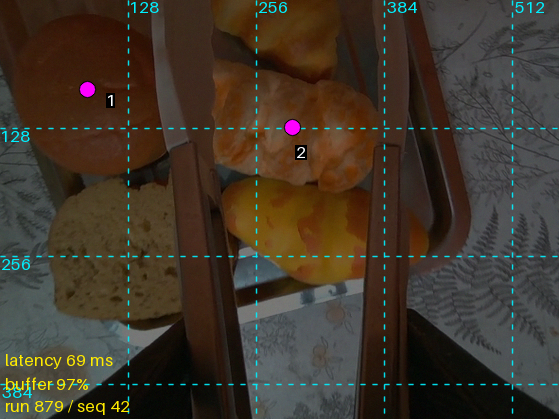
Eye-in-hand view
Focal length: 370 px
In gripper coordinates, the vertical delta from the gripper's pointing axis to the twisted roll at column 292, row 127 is 2 cm up.
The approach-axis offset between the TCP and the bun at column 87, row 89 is 13 cm.
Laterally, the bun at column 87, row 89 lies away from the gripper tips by 11 cm to the left.
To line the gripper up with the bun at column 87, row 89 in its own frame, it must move 4 cm up.
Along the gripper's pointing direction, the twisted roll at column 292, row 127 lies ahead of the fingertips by 12 cm.
